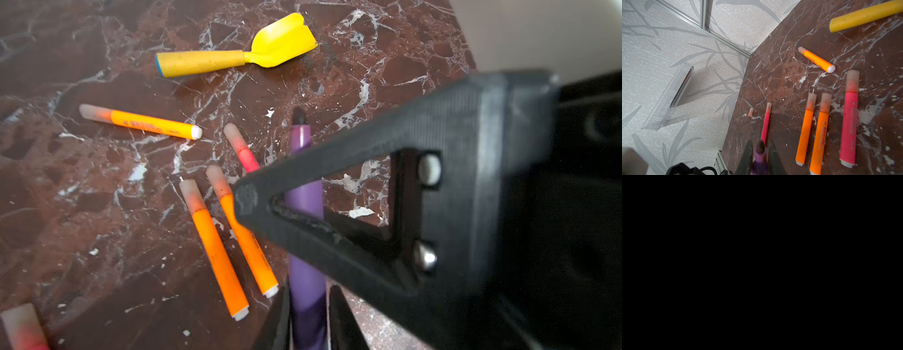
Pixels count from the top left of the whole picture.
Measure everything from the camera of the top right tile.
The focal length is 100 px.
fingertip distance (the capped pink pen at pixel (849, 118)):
14 cm
